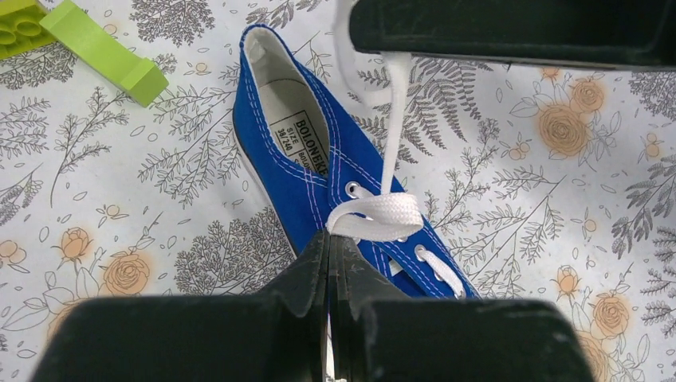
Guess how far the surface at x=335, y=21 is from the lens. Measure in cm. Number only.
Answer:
26.5
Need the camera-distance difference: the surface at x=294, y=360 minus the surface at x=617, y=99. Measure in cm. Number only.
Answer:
-23.3
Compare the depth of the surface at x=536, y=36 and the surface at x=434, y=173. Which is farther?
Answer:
surface at x=434, y=173
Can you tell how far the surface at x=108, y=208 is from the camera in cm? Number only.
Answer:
22.3
